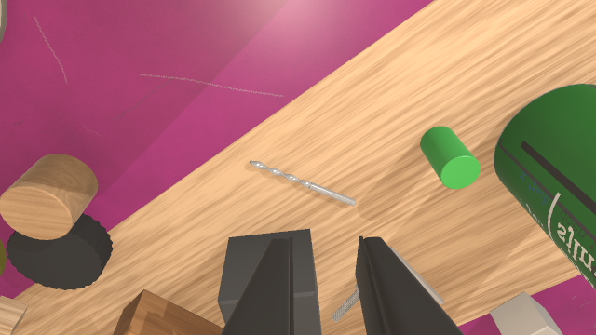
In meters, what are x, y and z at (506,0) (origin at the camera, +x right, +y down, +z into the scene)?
(0.090, -0.072, 0.164)

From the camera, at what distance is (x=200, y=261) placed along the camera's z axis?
0.790 feet

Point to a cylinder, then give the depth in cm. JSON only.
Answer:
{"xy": [450, 157], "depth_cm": 17.1}

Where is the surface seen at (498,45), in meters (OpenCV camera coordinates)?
(0.092, -0.056, 0.174)

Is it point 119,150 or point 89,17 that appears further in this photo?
point 119,150

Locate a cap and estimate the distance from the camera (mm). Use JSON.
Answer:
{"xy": [63, 256], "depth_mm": 213}

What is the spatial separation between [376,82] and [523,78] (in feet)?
0.235

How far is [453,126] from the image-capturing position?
19.5 cm

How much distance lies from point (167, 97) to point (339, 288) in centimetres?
16.6

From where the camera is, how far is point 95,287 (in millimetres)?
250

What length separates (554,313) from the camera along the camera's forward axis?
11.05 inches

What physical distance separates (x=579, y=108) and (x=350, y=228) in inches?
5.05

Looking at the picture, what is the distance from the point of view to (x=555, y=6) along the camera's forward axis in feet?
0.544

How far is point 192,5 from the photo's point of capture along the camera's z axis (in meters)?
0.161

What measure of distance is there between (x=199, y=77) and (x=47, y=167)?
3.45 inches

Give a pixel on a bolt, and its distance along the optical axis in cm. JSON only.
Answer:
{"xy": [345, 305], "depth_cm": 25.7}

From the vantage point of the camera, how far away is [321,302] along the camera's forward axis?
266 mm

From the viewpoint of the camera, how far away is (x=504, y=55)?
0.176m

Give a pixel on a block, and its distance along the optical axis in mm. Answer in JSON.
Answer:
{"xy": [246, 262], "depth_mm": 209}

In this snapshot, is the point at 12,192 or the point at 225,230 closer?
the point at 12,192

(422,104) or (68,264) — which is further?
(68,264)
